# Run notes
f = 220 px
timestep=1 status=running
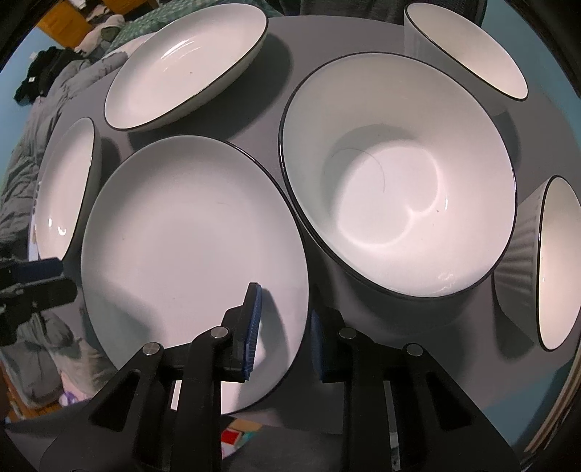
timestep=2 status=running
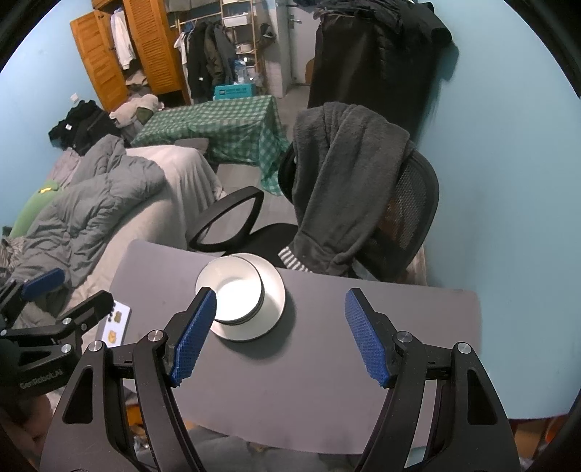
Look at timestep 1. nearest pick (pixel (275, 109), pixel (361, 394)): pixel (361, 394)
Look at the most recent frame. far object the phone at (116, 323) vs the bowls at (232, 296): the phone
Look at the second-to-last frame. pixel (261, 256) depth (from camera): 13.5 cm
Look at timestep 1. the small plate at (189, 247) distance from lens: 15.5 cm
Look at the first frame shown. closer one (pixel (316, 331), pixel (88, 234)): pixel (316, 331)
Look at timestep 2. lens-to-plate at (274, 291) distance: 40.1 cm
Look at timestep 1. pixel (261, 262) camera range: 13.5 cm
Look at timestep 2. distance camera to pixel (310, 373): 35.4 cm
